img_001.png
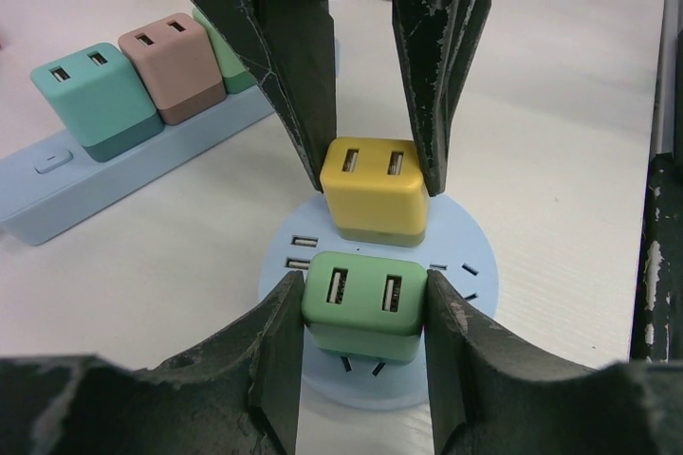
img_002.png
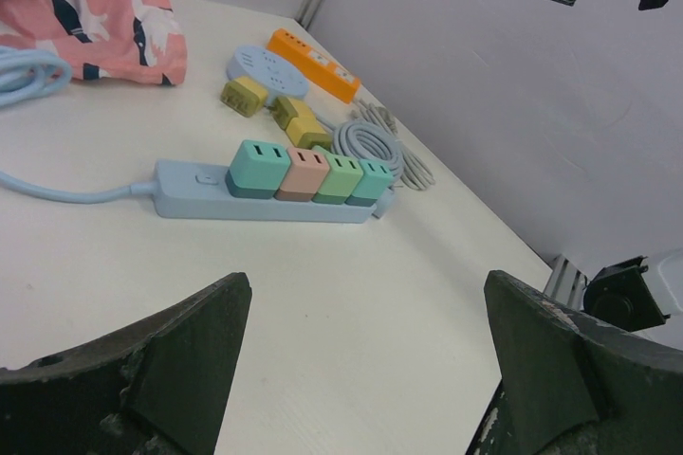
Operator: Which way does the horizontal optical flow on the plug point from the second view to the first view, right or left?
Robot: left
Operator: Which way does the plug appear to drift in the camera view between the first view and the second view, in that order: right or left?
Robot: right
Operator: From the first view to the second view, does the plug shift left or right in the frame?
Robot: right
